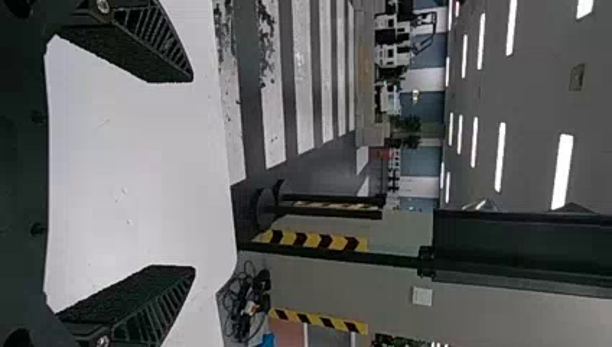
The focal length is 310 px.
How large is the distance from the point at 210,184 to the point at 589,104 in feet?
12.297

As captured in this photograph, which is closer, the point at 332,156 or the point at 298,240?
the point at 298,240

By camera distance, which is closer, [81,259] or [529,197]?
[81,259]

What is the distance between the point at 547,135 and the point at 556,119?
0.273 m

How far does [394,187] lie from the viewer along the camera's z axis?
13.443m

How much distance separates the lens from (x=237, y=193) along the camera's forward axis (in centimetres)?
204.5

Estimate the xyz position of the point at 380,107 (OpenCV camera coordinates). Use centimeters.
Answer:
(195.6, -181.6, 883.6)

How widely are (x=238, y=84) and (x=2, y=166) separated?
2040mm

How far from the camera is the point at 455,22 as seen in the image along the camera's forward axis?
10941 mm

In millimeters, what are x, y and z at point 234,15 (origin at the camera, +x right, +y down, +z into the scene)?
(-475, -976, 1939)

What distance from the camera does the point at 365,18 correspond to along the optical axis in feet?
22.445

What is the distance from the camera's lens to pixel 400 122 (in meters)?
13.426

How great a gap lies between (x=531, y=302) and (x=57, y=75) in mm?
2447

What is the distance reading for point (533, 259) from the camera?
1.232 m

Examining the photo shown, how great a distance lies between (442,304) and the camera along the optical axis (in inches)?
81.49

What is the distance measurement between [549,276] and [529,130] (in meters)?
4.016

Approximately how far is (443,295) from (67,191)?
223.3 cm

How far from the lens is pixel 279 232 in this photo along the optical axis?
94.25 inches

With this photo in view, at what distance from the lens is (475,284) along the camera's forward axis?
143.3 cm

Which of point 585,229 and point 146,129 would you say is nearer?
point 146,129

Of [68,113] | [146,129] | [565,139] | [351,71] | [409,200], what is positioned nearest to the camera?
[68,113]

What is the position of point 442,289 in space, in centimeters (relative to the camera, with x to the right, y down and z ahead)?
(86.6, 77.5, 205.5)

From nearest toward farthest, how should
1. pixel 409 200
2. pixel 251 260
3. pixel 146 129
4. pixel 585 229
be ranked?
pixel 146 129 → pixel 585 229 → pixel 251 260 → pixel 409 200
